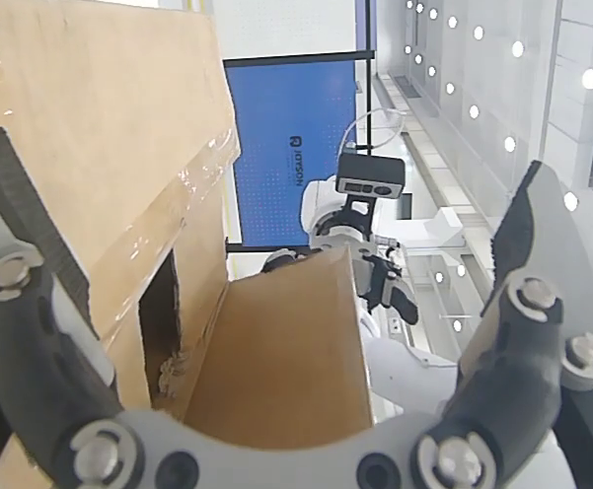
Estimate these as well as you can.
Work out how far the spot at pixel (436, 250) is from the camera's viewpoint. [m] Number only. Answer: 6.282
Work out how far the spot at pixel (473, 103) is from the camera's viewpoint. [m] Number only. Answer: 6.328
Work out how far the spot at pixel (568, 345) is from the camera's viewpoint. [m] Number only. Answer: 0.084
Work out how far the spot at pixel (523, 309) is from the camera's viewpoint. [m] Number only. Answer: 0.082
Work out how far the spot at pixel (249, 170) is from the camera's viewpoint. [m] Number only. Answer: 3.411
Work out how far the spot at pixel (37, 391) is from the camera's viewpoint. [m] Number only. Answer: 0.070
